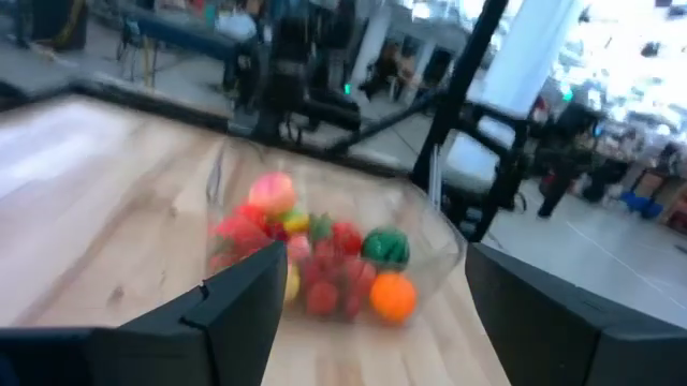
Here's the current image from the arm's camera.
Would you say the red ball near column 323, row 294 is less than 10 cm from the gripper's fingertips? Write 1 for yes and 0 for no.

0

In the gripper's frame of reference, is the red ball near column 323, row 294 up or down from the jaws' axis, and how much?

down: 14.5 cm

